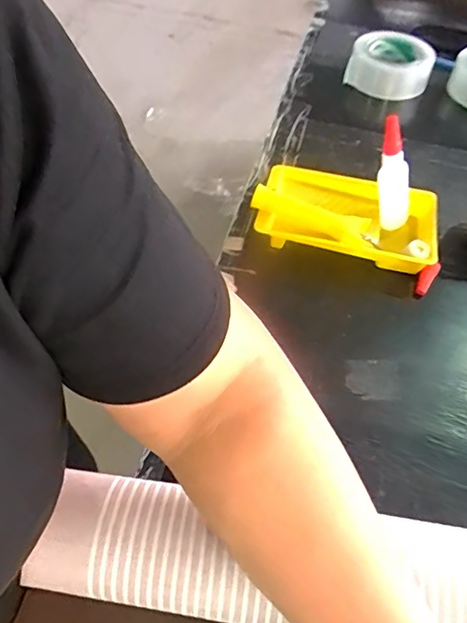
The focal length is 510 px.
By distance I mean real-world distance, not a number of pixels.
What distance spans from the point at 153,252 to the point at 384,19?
3.464 feet

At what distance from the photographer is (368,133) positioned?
72.7 centimetres

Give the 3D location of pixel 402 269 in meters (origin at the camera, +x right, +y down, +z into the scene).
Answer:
(0.189, -0.047, 0.568)

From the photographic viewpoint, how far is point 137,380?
249mm

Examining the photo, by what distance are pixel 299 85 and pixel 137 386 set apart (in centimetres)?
73.3

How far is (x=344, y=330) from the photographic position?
54.0cm

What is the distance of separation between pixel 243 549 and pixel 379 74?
0.754 m

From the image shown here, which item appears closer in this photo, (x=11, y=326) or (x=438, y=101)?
(x=11, y=326)

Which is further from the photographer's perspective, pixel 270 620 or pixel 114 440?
pixel 114 440

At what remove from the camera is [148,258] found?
22.3 centimetres

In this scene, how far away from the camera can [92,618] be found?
361 mm

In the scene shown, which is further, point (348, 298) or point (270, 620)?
point (348, 298)

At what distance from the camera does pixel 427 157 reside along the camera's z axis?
28.78 inches

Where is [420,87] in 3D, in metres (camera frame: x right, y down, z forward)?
(0.300, -0.360, 0.802)

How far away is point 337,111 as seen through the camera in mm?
821

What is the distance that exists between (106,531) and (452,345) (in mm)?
369

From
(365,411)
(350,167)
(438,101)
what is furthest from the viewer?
(438,101)

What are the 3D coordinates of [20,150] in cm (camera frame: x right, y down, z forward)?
(-6.9, -5.2, 16.6)

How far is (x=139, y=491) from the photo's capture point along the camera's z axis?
0.369 m

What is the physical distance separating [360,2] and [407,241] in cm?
86.3

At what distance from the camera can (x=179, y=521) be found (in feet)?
1.133

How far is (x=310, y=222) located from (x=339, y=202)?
0.108m

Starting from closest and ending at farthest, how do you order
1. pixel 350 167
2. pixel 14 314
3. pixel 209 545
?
pixel 14 314 → pixel 209 545 → pixel 350 167
